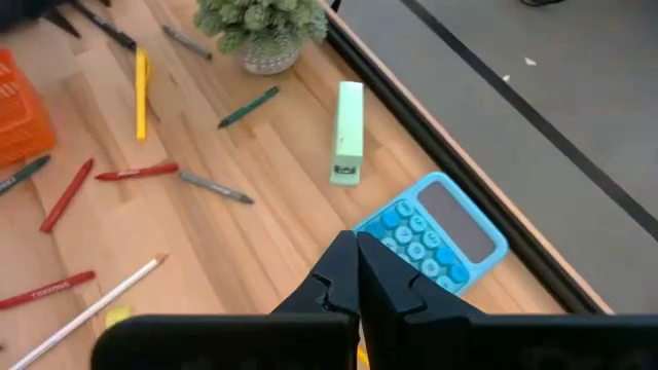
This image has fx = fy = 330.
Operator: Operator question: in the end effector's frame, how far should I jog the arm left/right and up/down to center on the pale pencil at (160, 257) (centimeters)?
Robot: left: 17.5 cm; down: 12.6 cm
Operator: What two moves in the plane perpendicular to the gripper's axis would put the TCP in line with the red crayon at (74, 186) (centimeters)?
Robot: left: 28.1 cm; down: 6.8 cm
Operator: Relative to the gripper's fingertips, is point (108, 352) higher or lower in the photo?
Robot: lower
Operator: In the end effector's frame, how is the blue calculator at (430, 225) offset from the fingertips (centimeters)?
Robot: right: 9.5 cm; down: 9.8 cm; forward: 20.6 cm
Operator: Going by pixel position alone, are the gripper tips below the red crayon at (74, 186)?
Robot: yes
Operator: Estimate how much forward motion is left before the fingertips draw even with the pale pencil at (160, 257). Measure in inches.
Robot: approximately 7.4 in
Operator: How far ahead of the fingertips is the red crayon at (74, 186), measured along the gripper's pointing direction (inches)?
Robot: approximately 9.3 in
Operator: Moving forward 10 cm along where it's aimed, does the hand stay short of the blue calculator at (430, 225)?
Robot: yes
